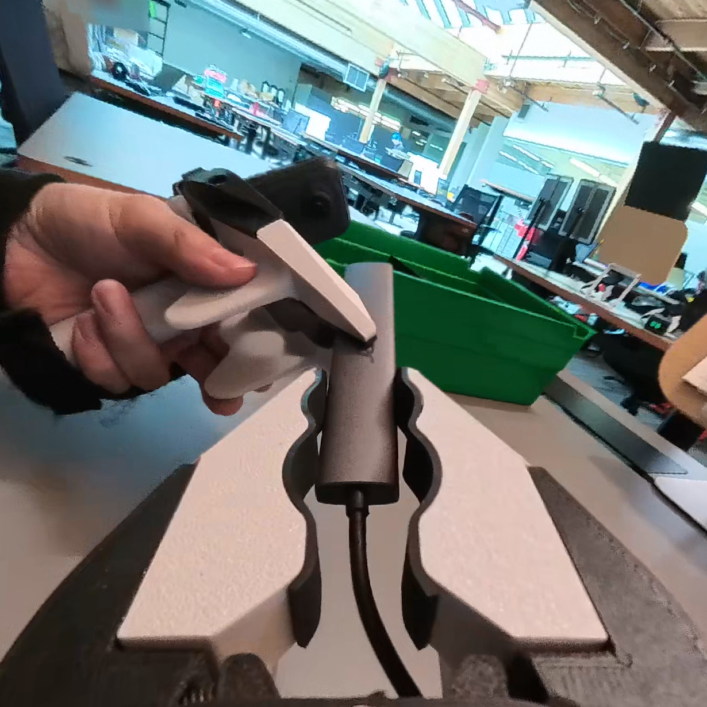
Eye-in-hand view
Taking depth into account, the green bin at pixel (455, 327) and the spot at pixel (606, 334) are 1813 millimetres apart.
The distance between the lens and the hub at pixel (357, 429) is 122 millimetres.
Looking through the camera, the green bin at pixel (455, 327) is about 423 millimetres away.
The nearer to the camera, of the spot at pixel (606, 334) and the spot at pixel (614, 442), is the spot at pixel (614, 442).
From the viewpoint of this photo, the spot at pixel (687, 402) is 394 millimetres away.
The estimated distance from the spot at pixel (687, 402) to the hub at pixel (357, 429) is 398 millimetres.
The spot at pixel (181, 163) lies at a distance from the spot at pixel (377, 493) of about 1078 millimetres.
